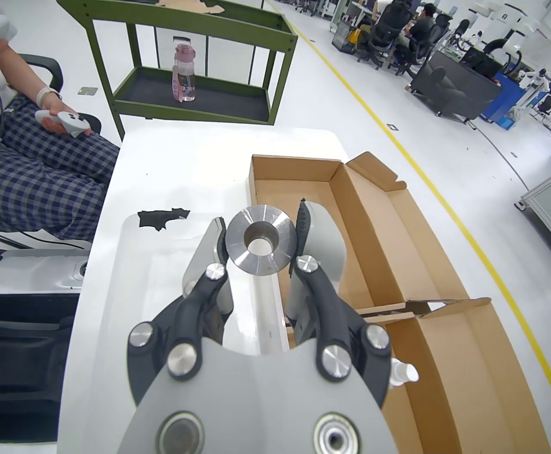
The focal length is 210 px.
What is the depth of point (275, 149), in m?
0.55
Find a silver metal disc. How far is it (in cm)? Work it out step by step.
Pixel: (267, 222)
Edge pixels: (261, 205), (261, 275)
Size in pixels = 275 − 205 = 70 px
Real size ≈ 3.9 cm
Depth = focal length × real size ÷ size in pixels = 210 × 3.9 ÷ 70 = 11.7 cm
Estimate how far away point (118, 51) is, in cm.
198.6
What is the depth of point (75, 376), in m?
0.24
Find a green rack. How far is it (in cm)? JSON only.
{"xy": [144, 93], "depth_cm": 89.2}
